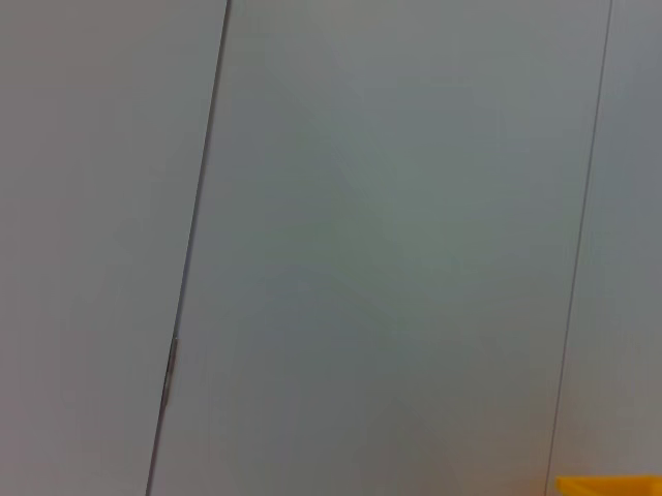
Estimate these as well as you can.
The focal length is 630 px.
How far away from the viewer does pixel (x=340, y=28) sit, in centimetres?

48.5 centimetres.

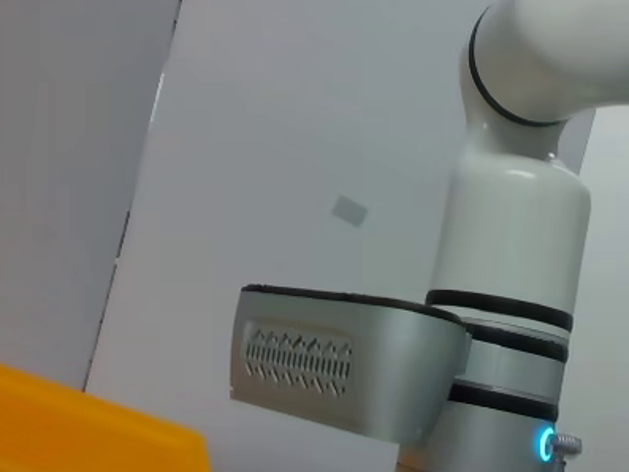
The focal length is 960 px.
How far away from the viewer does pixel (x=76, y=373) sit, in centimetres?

88.9 centimetres.

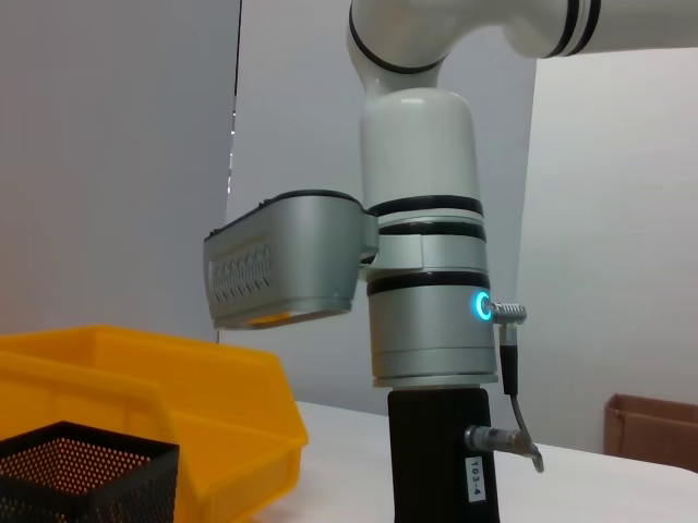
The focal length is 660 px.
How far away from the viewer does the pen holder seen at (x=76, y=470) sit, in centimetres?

33.8 centimetres.

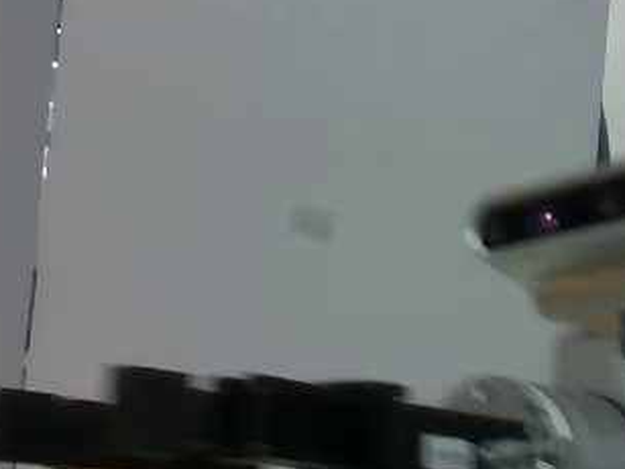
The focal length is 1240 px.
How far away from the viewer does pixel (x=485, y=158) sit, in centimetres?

89.7 centimetres.

